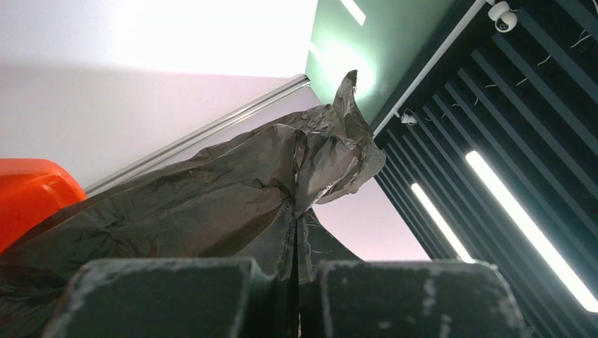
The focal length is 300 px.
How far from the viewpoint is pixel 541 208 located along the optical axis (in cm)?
179.7

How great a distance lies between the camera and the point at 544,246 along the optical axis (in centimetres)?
186.0

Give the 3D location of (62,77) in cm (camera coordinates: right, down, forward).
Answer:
(-40.3, -15.5, 51.4)

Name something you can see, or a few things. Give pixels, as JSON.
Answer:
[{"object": "pinched bag", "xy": [232, 190]}]

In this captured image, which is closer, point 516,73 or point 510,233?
point 516,73

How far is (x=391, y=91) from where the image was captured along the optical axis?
224.7 centimetres

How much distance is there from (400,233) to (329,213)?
0.215m

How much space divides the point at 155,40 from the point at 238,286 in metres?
0.654

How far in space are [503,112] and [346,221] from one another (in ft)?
4.725

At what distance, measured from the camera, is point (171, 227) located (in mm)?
170

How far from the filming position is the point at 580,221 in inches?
65.67

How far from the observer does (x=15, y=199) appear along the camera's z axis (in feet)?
1.095

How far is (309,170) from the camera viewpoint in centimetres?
13.4

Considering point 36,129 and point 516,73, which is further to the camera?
point 516,73

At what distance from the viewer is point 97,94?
0.589 m

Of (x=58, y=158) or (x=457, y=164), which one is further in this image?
(x=457, y=164)

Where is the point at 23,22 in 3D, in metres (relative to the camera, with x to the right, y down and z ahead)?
(-0.376, -0.201, 0.414)

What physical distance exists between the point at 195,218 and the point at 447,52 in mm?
1966
